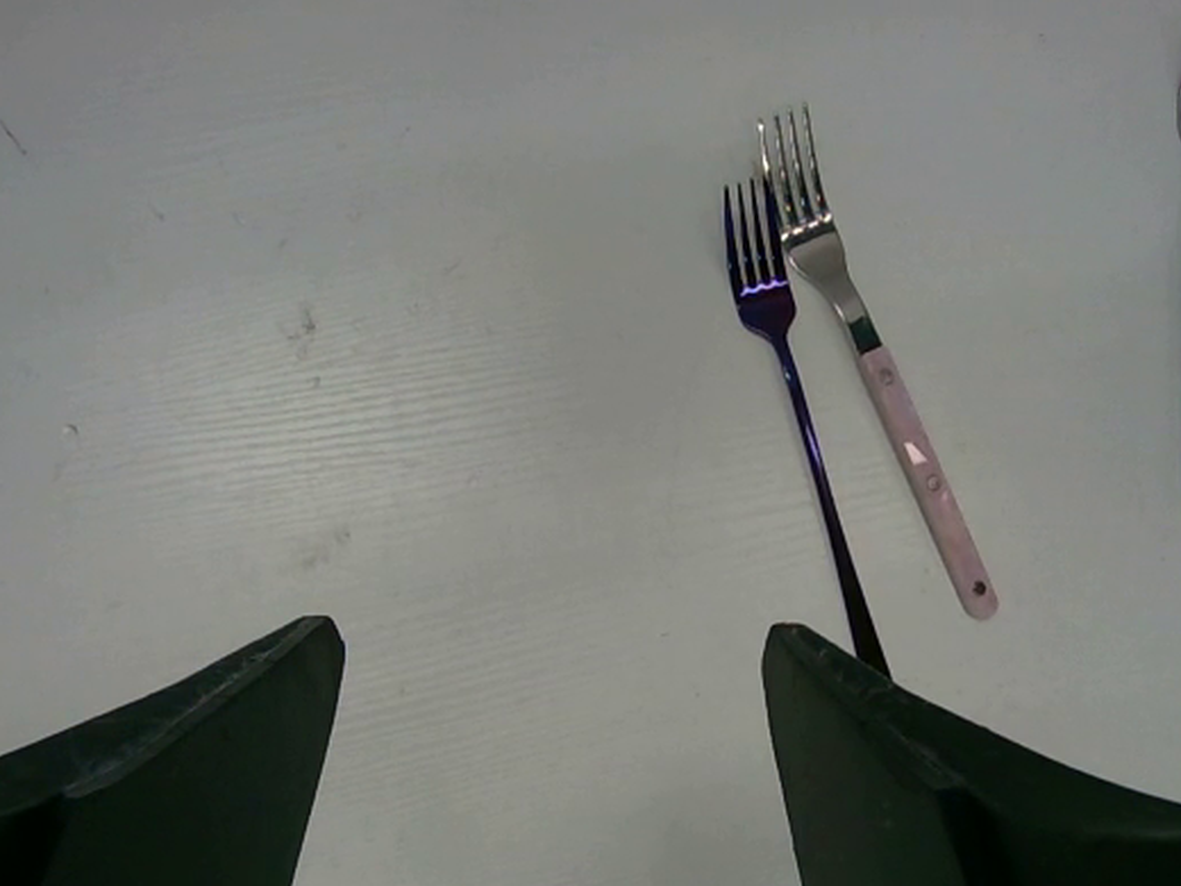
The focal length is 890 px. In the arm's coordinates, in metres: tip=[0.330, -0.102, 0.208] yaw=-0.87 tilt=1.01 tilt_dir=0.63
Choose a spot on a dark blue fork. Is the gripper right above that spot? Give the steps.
Dark blue fork: at (786, 369)
Spot straight below the gripper: (515, 643)
Error right in the image ~ 0.105 m
Error up in the image ~ 0.109 m
Image right, in the arm's axes = (cos(yaw), sin(yaw)) = (cos(-0.87), sin(-0.87)) = (0.645, -0.764)
Image up, in the arm's axes = (-sin(yaw), cos(yaw)) = (0.764, 0.645)
Move = error right * image right + error up * image up = 0.105 * (0.645, -0.764) + 0.109 * (0.764, 0.645) = (0.151, -0.010) m
Target = tip + move = (0.330, -0.102) + (0.151, -0.010) = (0.481, -0.112) m
Distance to move = sqrt(0.151**2 + (-0.010)**2) = 0.151 m
Lined up (within 0.02 m)? 0.151 >= 0.02, so no
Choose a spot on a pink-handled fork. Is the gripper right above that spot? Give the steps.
Pink-handled fork: at (900, 435)
Spot straight below the gripper: (515, 643)
Error right in the image ~ 0.150 m
Error up in the image ~ 0.083 m
Image right, in the arm's axes = (cos(yaw), sin(yaw)) = (cos(-0.87), sin(-0.87)) = (0.645, -0.764)
Image up, in the arm's axes = (-sin(yaw), cos(yaw)) = (0.764, 0.645)
Move = error right * image right + error up * image up = 0.150 * (0.645, -0.764) + 0.083 * (0.764, 0.645) = (0.160, -0.061) m
Target = tip + move = (0.330, -0.102) + (0.160, -0.061) = (0.490, -0.163) m
Distance to move = sqrt(0.160**2 + (-0.061)**2) = 0.171 m
Lined up (within 0.02 m)? 0.171 >= 0.02, so no
